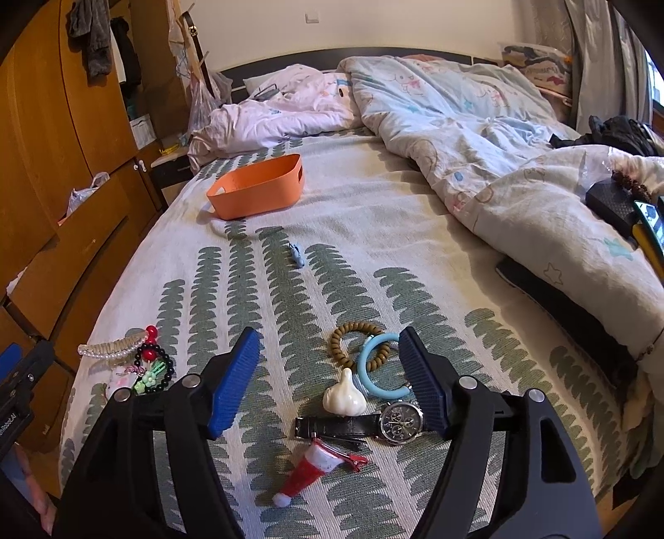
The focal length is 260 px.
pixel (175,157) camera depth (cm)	126
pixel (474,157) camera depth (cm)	39
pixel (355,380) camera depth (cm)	21
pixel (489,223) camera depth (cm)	30
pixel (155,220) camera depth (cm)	145
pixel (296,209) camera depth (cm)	47
